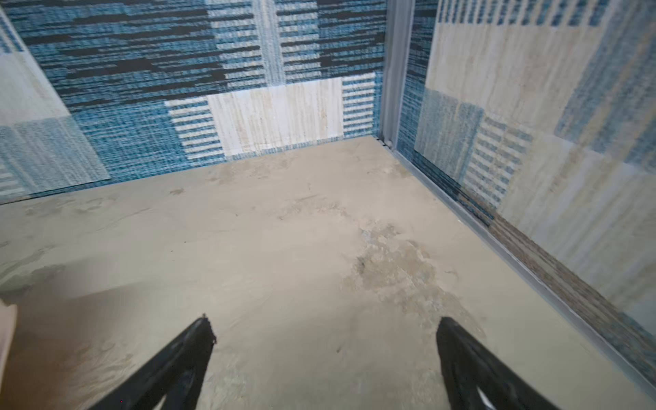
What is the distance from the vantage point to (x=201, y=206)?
0.339 metres

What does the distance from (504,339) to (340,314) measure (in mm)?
133

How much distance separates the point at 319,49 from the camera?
41.7cm

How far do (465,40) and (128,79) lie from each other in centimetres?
50.9

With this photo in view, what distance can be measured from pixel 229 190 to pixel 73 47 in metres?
0.292

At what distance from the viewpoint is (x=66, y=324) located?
8.38 inches

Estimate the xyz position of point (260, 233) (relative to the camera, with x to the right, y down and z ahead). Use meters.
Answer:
(-0.081, 0.037, 0.292)

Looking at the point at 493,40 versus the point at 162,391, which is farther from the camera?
the point at 493,40

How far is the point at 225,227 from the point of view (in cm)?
30.2

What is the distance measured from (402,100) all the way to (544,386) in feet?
1.456

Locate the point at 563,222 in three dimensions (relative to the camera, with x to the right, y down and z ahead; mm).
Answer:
(250, 20, 240)

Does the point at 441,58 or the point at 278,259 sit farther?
the point at 441,58

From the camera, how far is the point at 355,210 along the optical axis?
313mm

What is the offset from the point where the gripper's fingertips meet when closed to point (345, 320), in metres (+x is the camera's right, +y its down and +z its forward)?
(0.020, 0.048, 0.110)

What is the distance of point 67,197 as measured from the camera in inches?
14.94

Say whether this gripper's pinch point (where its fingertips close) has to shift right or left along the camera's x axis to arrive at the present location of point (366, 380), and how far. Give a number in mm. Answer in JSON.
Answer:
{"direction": "right", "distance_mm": 32}

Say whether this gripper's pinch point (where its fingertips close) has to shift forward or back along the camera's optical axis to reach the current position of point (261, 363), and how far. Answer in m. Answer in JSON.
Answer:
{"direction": "forward", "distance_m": 0.088}

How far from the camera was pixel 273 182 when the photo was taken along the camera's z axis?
376 mm

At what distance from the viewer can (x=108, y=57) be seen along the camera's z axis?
35.1cm

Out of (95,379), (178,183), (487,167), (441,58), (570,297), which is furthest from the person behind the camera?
(178,183)

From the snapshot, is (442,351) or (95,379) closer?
(442,351)

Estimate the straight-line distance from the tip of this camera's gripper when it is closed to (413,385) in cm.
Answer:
12.2

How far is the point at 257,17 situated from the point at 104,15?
211mm

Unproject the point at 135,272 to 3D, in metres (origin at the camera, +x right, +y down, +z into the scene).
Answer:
(-0.210, 0.073, 0.256)

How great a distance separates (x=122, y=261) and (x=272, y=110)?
0.326 meters

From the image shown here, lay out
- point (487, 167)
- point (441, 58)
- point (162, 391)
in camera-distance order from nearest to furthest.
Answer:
point (162, 391) → point (487, 167) → point (441, 58)

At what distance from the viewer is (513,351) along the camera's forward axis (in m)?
0.179
